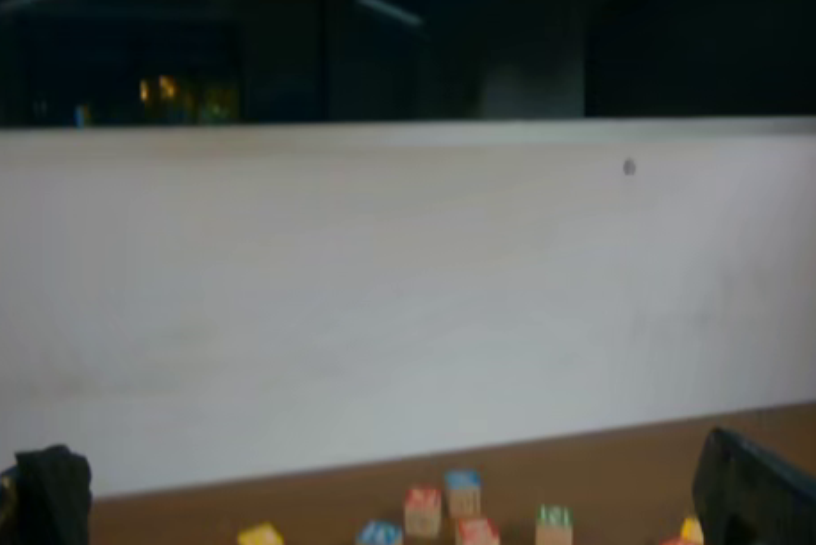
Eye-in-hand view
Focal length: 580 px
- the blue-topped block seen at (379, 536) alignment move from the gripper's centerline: Right 0.2 inches / down 13.5 inches.
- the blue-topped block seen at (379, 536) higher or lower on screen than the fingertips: Lower.
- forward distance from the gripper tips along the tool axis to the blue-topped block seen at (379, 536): 10.5 inches.
